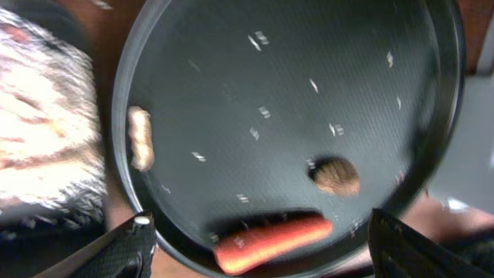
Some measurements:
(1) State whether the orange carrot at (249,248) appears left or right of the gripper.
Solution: Left.
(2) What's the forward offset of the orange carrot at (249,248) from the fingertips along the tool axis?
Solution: 4.4 inches.
